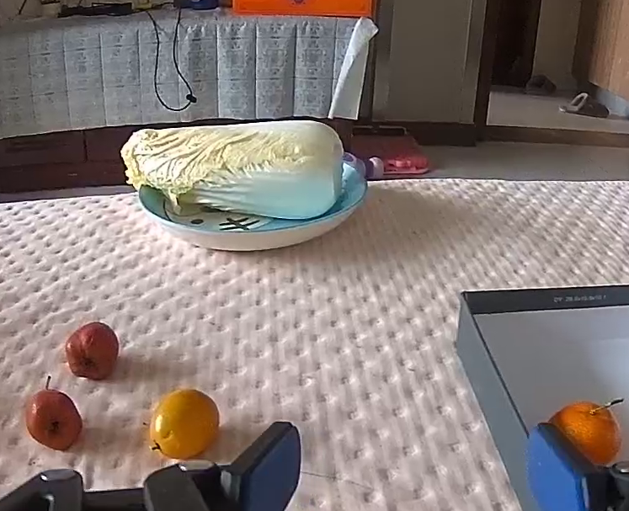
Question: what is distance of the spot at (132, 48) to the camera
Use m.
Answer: 1.706

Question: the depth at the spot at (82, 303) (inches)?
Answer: 17.3

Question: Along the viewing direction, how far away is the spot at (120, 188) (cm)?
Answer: 186.8

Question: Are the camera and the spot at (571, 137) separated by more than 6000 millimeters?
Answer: no

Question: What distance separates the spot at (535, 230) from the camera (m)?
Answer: 0.552

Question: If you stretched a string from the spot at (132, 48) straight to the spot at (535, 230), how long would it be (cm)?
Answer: 148.5

